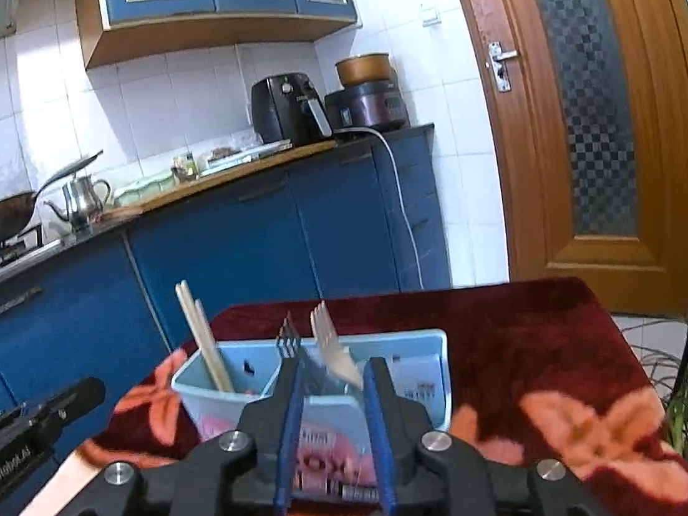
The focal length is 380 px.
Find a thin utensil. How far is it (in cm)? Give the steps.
Pixel: (337, 358)
Endpoints: (313, 310), (350, 384)
Size in the image = √((350 − 313)² + (384 − 310)²) = 83 px
True size ≈ 5.5 cm
Distance from the camera = focal length × true size / size in the image = 380 × 5.5 / 83 = 25.2 cm
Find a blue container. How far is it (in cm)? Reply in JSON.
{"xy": [334, 445], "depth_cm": 22.0}
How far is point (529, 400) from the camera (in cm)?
28.0
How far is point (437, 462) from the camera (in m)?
0.071
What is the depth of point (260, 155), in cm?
104.9
